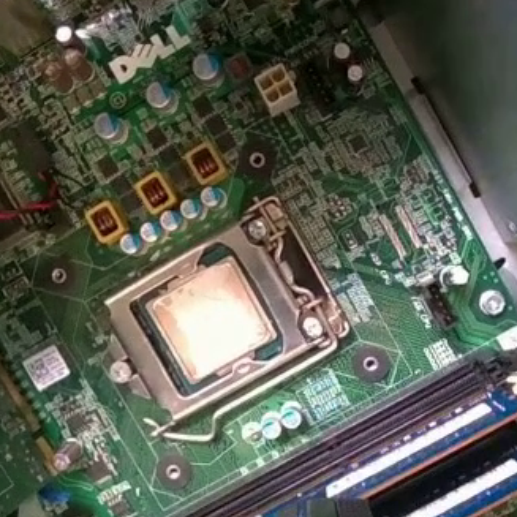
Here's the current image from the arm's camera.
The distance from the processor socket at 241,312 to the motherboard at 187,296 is two centimetres.
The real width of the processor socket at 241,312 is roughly five centimetres.
